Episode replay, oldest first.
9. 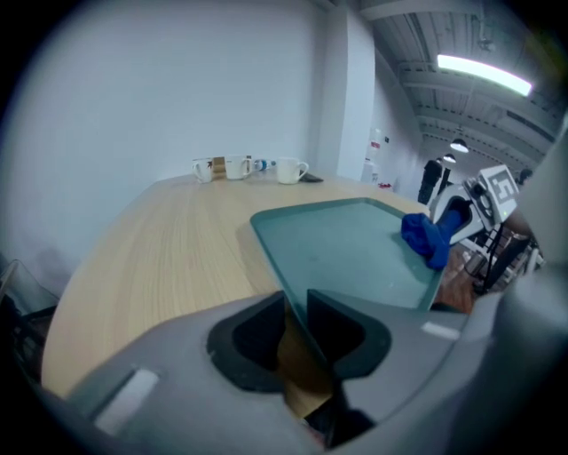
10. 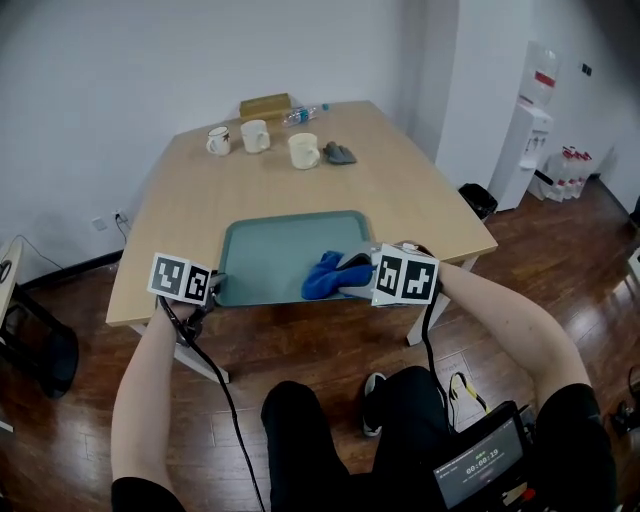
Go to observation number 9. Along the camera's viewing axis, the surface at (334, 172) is 103.9 centimeters out.
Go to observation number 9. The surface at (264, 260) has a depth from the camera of 15.5 centimeters.
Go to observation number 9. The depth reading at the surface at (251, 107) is 67.5 centimeters.
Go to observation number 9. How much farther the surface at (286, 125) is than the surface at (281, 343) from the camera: 76.0 centimeters.
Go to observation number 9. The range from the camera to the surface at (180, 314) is 8.6 centimeters.
